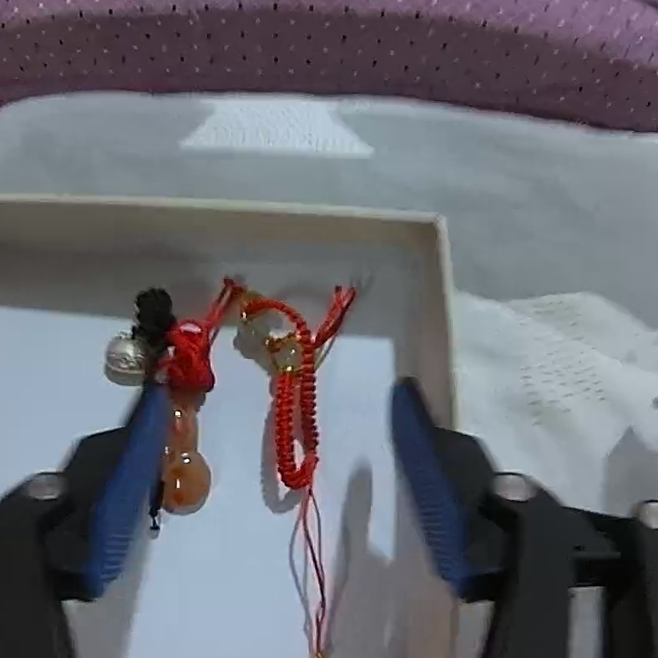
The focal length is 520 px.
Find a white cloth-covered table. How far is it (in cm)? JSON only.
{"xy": [609, 373], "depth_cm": 14.4}
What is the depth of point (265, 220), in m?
0.141
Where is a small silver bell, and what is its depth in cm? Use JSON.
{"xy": [124, 361], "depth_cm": 15.0}
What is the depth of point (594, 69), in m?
0.686
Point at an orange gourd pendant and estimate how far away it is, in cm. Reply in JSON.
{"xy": [187, 461], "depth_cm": 13.3}
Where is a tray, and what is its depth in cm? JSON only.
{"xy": [108, 210], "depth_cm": 14.2}
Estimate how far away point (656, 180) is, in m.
0.183
